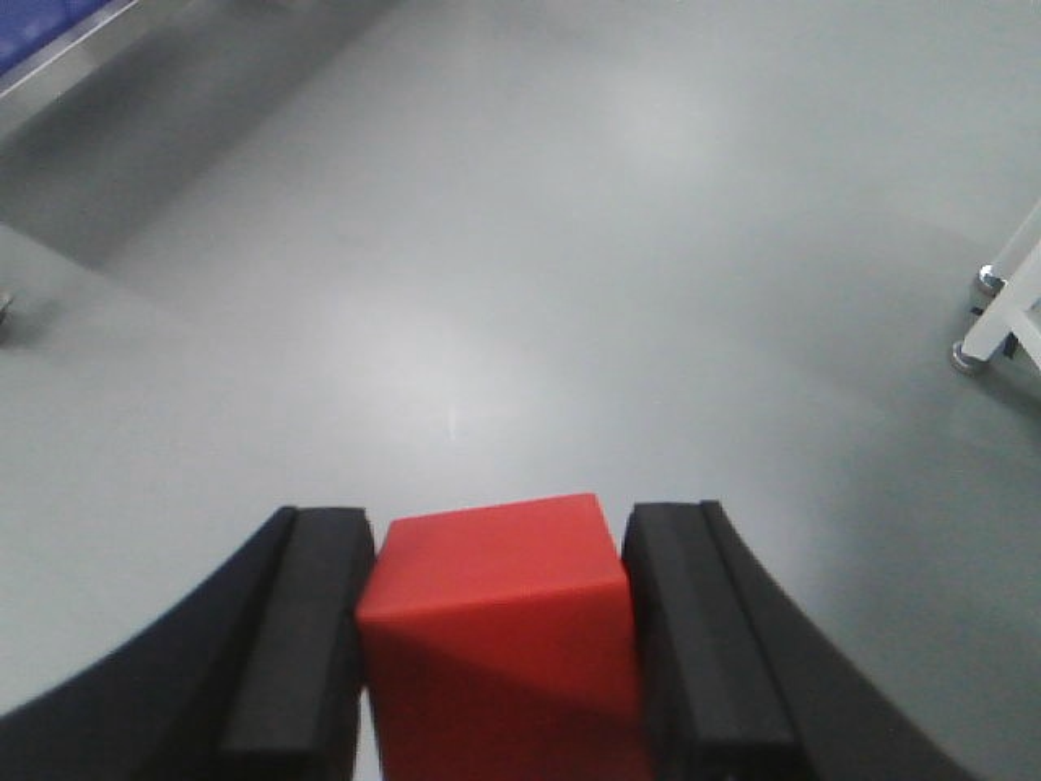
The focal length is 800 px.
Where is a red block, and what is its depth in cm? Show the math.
Pixel: (496, 610)
Edge pixels: (367, 667), (633, 635)
Span in the image = sqrt((633 - 367)^2 + (667 - 635)^2) = 268 px
True span: about 3.6 cm
Distance = focal length * true span / span in the image = 800 * 3.6 / 268 = 10.7 cm
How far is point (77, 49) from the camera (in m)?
1.262
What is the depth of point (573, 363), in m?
1.343
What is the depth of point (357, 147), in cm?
165.8
